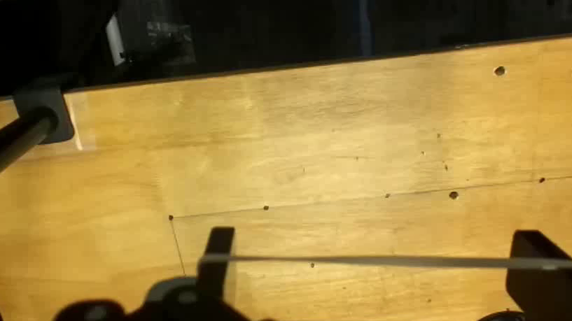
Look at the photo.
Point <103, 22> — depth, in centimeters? about 136.5 cm
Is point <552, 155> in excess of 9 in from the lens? yes
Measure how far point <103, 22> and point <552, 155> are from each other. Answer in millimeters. about 1184 mm
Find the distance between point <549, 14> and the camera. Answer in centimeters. about 143.7 cm
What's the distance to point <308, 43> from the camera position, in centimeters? about 144.6 cm
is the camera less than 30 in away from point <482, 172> yes
